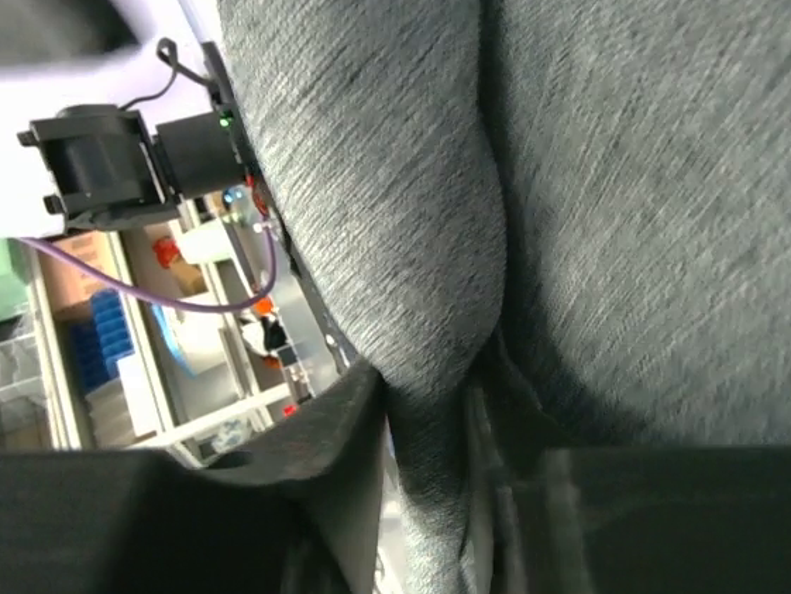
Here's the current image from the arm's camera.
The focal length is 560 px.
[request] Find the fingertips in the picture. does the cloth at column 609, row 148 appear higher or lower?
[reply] In the picture, the cloth at column 609, row 148 appears higher than the fingertips.
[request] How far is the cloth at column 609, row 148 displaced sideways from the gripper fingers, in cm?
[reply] Estimate: 3 centimeters right.
